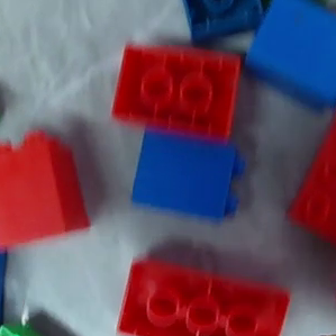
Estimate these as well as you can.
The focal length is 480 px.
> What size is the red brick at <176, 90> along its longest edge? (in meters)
Judging from the image, the red brick at <176, 90> is about 0.049 m long.
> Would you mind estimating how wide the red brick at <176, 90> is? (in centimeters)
From the image, the width of the red brick at <176, 90> is estimated at 3.4 cm.
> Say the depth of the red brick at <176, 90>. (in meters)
In camera coordinates, the red brick at <176, 90> has a depth of 0.192 m.
